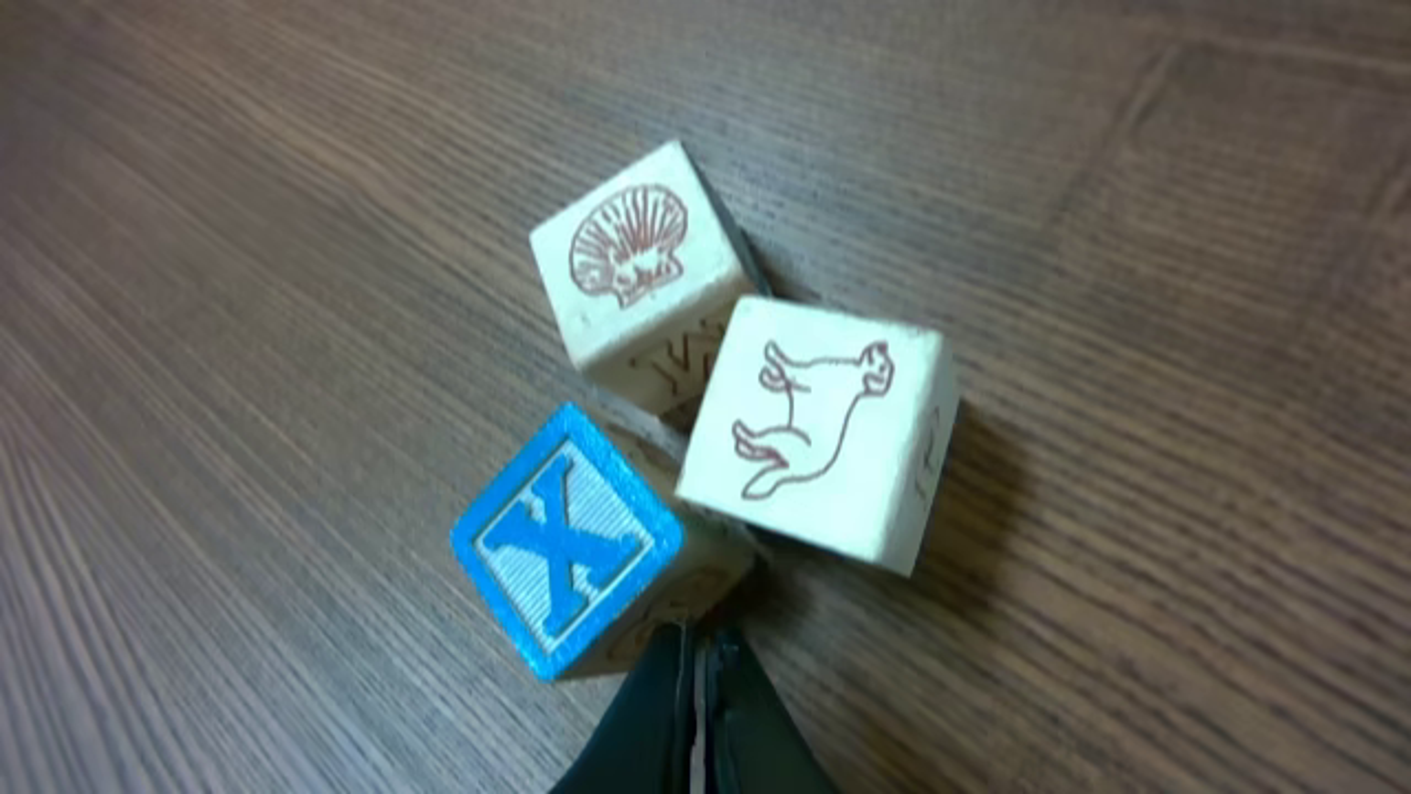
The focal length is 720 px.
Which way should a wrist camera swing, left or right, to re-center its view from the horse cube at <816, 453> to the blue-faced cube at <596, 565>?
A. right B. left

B.

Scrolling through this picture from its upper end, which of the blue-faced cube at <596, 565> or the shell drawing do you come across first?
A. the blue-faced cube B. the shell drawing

B.

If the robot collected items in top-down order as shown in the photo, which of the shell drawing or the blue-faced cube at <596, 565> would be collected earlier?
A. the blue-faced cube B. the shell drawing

B.

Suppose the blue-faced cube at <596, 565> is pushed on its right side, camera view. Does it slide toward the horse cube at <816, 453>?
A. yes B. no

B.

